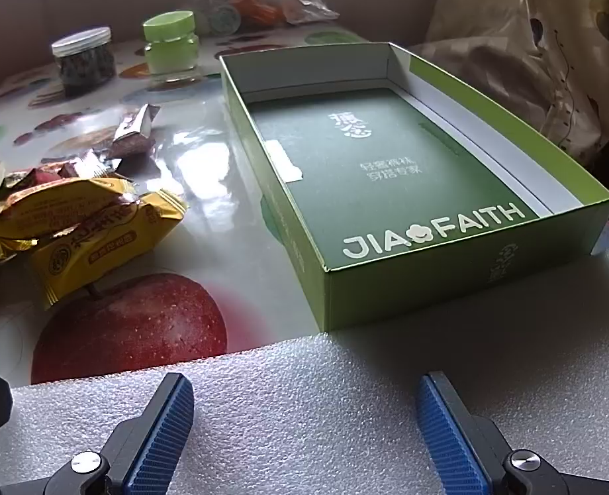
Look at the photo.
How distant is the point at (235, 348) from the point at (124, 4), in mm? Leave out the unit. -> 661
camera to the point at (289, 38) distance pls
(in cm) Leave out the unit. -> 47.6
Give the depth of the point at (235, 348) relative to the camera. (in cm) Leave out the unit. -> 14.1
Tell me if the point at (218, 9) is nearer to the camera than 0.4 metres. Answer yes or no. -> no
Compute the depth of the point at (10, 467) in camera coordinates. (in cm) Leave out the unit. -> 9.4
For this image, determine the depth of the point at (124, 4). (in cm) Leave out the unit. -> 54.5
